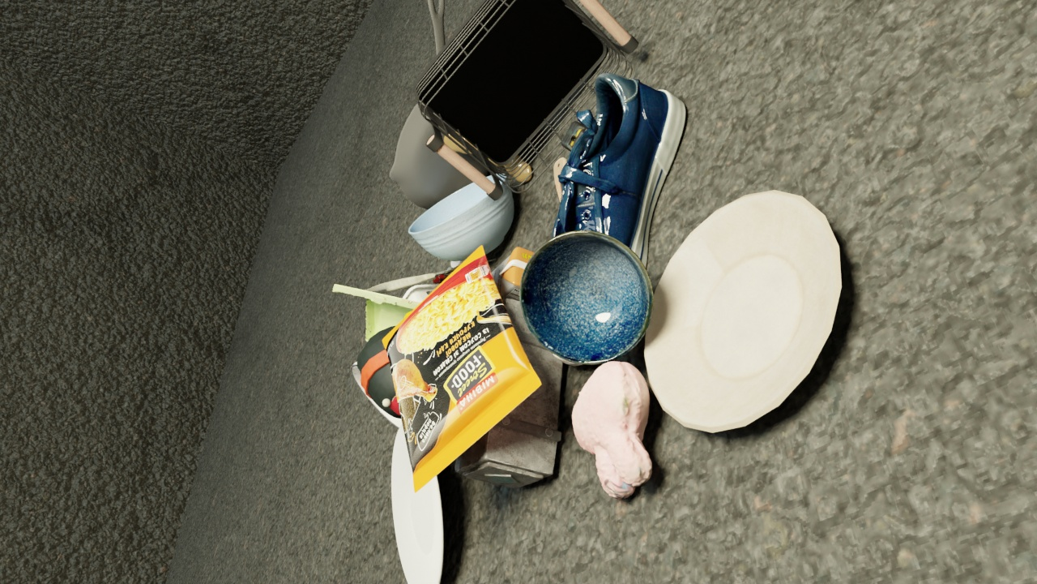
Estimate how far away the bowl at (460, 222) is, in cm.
100.2
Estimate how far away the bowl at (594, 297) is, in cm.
64.7
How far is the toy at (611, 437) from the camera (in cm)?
61.9
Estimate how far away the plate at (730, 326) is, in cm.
56.3
